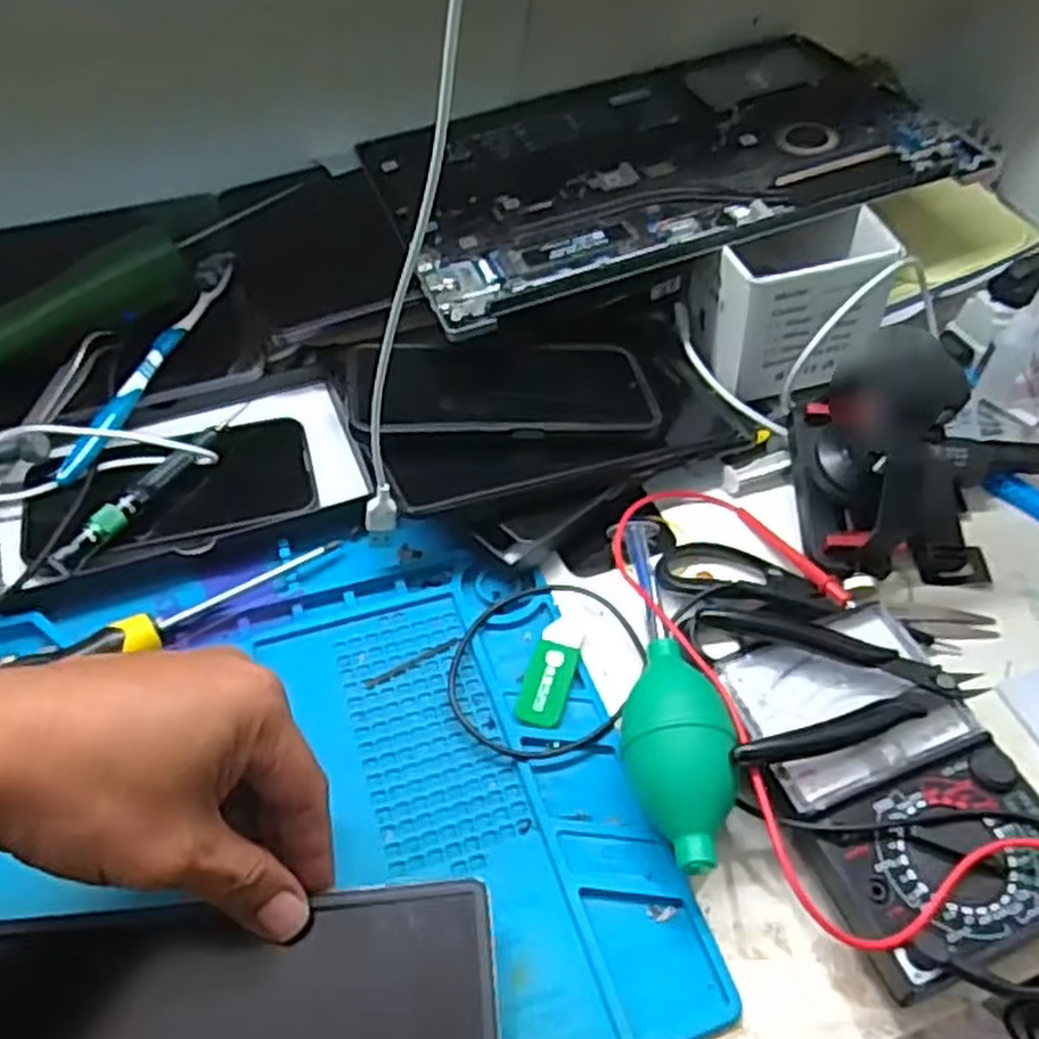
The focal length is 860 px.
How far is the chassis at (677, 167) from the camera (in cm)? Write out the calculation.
Endpoints: (426, 300), (961, 130)
Actual span ≈ 37.5 cm
Apparent span = √((961 − 426)² + (300 − 130)²) = 561 px
Distance from the camera = focal length × actual span ÷ apparent span = 860 × 37.5 ÷ 561 = 57.5 cm
